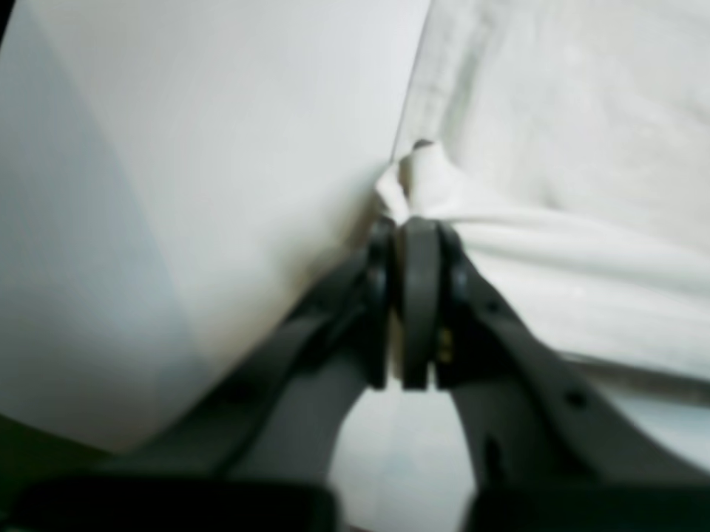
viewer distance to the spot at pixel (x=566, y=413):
0.06 meters.
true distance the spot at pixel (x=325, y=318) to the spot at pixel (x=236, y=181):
0.13 meters.
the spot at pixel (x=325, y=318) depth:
0.08 meters.
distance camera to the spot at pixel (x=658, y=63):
0.17 meters.
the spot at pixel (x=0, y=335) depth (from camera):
0.23 meters.
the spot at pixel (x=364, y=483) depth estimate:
0.23 meters.
